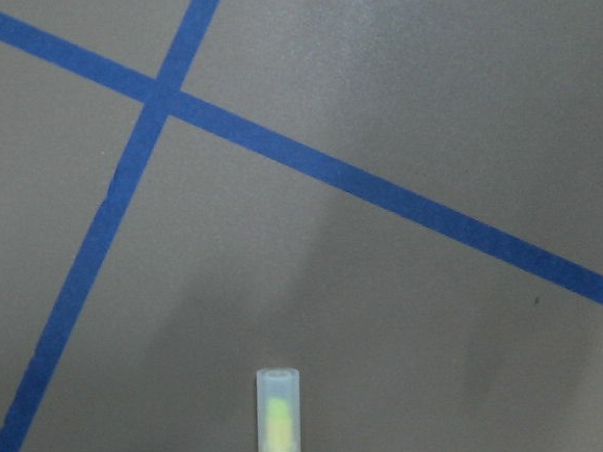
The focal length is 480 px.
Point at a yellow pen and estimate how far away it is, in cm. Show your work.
Pixel: (278, 384)
Endpoints: (257, 433), (299, 433)
Size in pixels = 299 - 257 = 42 px
Real size ~ 1.5 cm
Depth = focal length * real size / size in pixels = 480 * 1.5 / 42 = 17.1 cm
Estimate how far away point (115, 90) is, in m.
0.182
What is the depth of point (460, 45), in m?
0.182
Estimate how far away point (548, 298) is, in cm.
18.2
